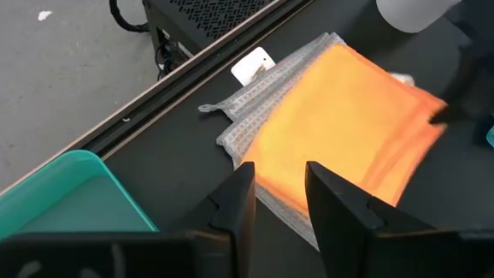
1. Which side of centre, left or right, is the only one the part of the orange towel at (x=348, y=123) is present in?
Right
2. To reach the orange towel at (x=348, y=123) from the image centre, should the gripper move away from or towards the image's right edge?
Towards
